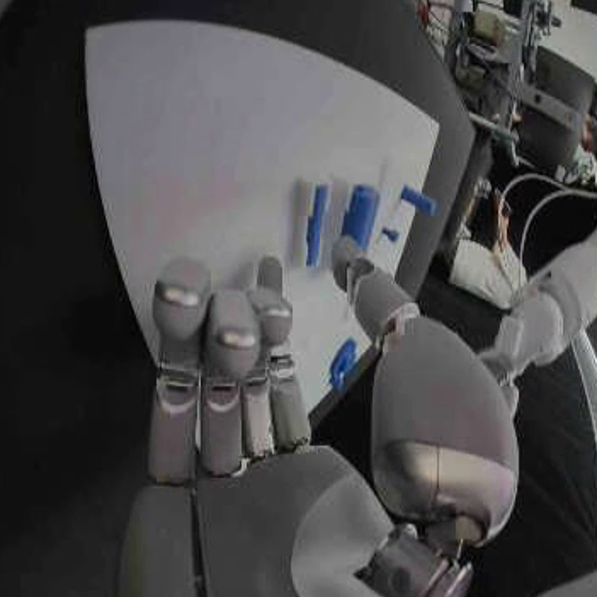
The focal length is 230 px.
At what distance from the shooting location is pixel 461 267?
50.58 inches

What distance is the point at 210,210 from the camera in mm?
109

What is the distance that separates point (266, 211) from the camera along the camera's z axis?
0.441ft

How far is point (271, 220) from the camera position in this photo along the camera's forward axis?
140 millimetres

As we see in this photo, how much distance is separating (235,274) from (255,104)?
0.079 m

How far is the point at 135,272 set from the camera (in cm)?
9.3

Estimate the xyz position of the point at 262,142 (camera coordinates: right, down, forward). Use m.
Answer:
(-0.020, -0.067, 0.112)

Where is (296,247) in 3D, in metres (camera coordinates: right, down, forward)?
(-0.001, -0.030, 0.168)

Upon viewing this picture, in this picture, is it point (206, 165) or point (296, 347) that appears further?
point (296, 347)

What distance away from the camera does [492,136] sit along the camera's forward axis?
914 mm

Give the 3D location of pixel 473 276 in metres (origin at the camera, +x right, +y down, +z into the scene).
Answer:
(1.174, -0.137, 1.257)

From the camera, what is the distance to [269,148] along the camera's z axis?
0.116 m

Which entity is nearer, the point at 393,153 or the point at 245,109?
the point at 245,109

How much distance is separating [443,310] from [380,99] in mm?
1739

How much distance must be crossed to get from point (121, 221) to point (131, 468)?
16.3 centimetres

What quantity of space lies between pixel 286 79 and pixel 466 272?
1631mm

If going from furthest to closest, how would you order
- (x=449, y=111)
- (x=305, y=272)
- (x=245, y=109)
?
(x=449, y=111)
(x=305, y=272)
(x=245, y=109)

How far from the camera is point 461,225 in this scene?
122.1cm

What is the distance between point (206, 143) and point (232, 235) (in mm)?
44

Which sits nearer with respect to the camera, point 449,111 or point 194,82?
point 194,82

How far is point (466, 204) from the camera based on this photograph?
114.0 centimetres

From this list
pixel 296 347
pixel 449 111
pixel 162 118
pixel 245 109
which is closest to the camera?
pixel 162 118

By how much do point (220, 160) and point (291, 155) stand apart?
0.151 ft
